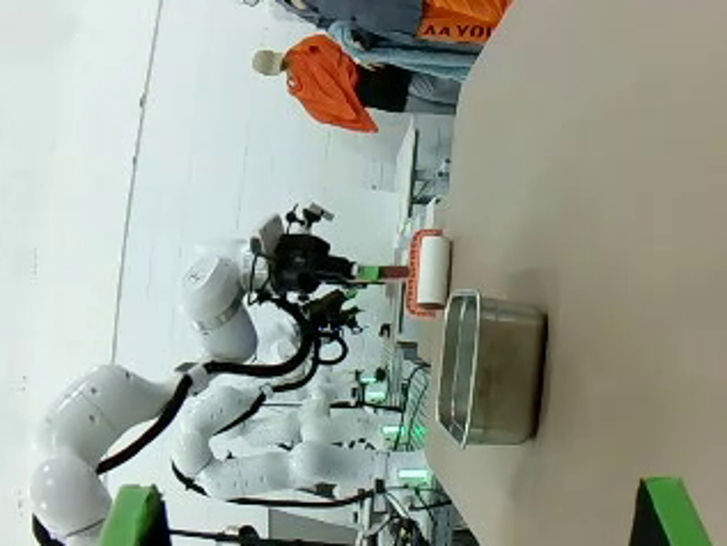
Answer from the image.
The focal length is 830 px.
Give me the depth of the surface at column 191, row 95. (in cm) 484.8
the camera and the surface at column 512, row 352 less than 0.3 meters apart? no
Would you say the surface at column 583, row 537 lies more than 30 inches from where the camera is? no
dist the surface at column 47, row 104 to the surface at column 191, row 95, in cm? 86.9
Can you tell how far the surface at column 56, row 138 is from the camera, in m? 4.631
